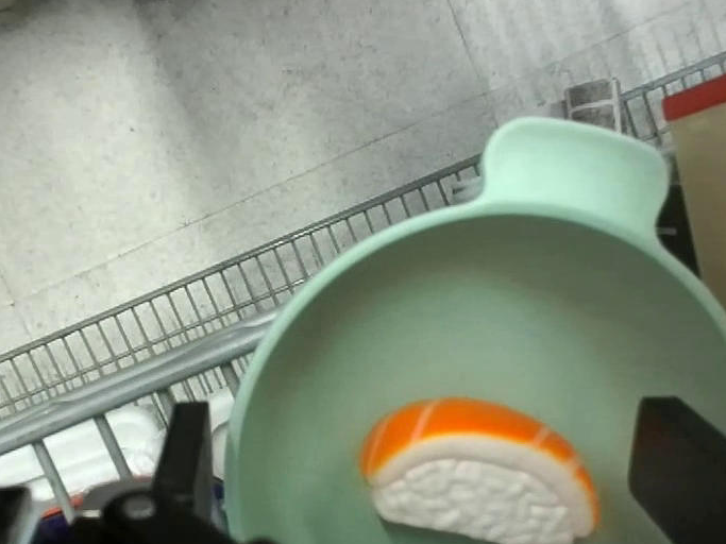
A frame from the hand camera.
To move the orange-edged slice seen at <473, 472> off the picture by the shortest route, should it be slid right or left?
right
To drag the orange-edged slice seen at <473, 472> toward the centre of the photo, which way should it be pulled, right or left?
left
